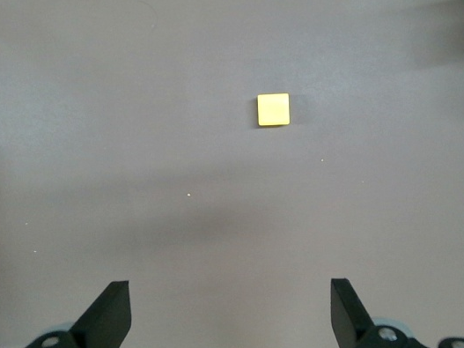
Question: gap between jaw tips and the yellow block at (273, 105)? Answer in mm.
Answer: About 419 millimeters.

